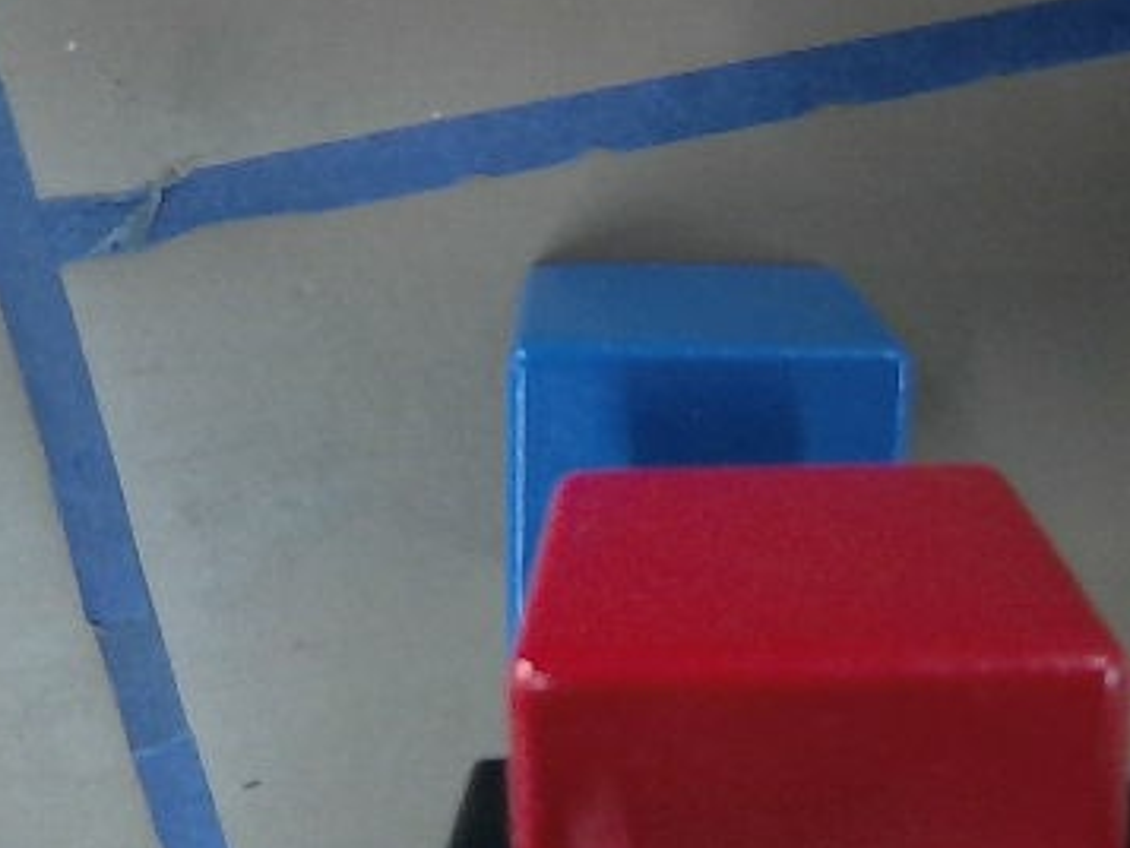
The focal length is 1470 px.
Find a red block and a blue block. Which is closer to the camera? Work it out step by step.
Red block: pixel (818, 764), depth ≈ 12.6 cm
Blue block: pixel (707, 374), depth ≈ 17.8 cm
Comparison: 12.6 < 17.8
Answer: red block
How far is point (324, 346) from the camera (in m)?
0.225
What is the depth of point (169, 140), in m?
0.216
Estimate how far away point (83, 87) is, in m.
0.214
